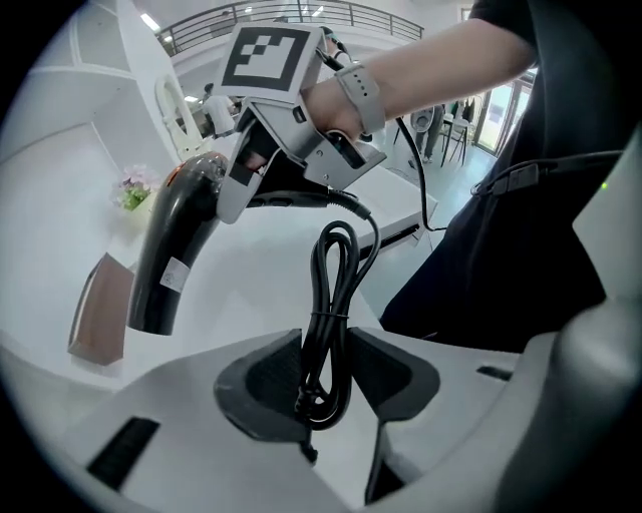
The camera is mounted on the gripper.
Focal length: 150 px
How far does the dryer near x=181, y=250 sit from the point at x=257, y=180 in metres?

0.103

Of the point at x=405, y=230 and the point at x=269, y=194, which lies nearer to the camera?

point at x=269, y=194

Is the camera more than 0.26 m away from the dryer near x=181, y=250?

no

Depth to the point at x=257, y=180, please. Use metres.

0.126

